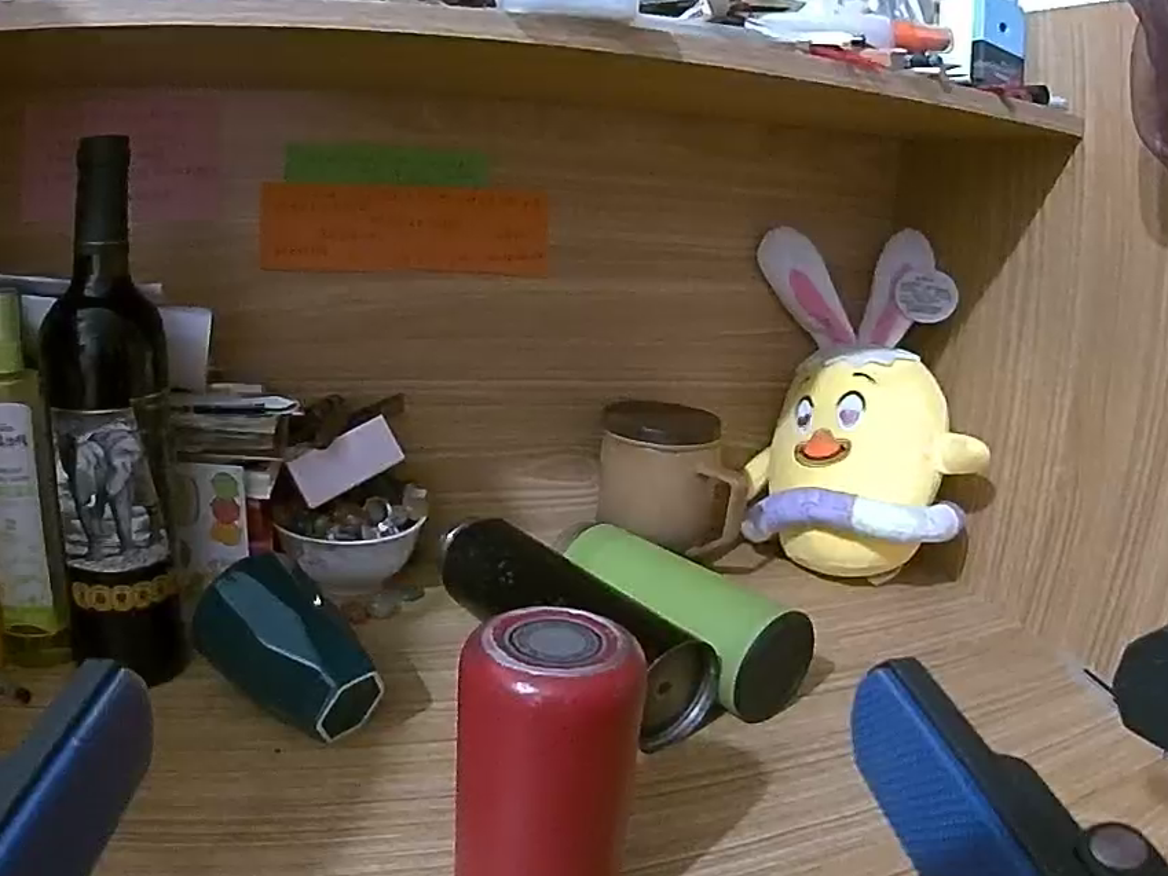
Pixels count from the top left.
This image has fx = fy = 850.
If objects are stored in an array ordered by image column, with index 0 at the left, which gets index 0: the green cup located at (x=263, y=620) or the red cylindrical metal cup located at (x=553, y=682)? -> The green cup
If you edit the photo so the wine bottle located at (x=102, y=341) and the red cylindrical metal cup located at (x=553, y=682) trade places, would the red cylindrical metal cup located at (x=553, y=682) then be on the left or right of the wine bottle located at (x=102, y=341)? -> Left
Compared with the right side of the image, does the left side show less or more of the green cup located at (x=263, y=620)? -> More
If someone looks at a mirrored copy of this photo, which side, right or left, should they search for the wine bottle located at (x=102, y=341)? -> Right
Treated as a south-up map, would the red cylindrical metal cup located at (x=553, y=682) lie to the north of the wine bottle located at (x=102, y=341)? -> Yes
